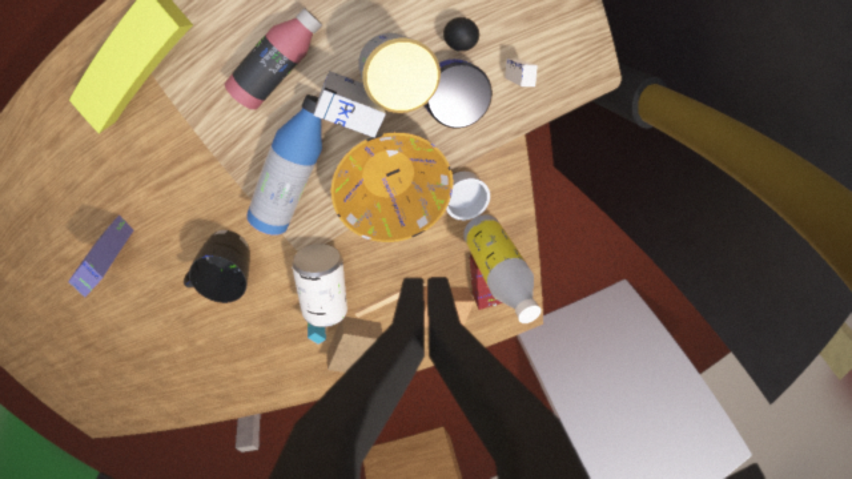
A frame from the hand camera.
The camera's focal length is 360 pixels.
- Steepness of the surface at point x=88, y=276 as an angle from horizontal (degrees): 1
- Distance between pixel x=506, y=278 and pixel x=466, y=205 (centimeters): 14
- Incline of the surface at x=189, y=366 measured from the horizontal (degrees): 0
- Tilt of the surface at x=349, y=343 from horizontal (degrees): 1
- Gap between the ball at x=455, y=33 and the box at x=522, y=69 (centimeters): 5
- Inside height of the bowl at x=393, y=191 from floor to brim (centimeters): 5
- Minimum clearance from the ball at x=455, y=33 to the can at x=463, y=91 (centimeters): 1
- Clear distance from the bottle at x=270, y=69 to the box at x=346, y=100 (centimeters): 3
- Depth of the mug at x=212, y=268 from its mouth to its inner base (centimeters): 7
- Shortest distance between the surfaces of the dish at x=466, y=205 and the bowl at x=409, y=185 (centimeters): 2
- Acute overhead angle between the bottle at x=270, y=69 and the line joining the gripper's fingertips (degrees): 39
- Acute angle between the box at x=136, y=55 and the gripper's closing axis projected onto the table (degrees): 32
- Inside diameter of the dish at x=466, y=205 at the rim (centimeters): 6
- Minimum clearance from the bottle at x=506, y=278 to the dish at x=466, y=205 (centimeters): 2
